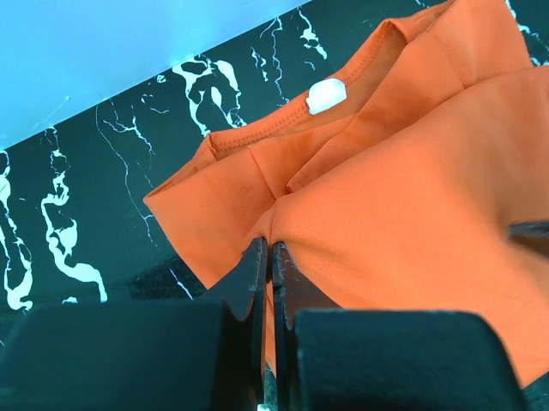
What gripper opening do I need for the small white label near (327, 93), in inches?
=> 0.7in
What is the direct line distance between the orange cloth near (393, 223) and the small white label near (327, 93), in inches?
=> 4.0in
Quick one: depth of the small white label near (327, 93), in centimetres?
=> 21.4cm
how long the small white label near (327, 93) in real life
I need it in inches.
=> 1.1in
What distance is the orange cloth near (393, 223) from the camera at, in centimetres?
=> 15.5cm
